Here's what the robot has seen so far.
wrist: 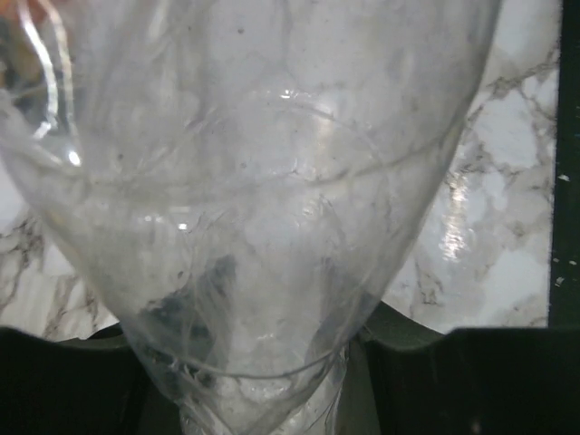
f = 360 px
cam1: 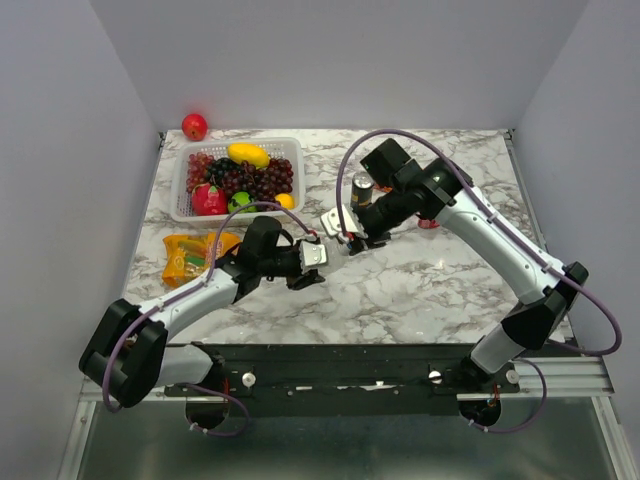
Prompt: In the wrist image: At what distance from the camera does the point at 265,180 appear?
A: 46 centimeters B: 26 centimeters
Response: B

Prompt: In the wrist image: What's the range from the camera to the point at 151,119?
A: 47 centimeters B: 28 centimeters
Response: B

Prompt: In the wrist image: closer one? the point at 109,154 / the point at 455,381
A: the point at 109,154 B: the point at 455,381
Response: B

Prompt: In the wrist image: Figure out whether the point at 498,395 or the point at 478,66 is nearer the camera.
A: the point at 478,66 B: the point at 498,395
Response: B

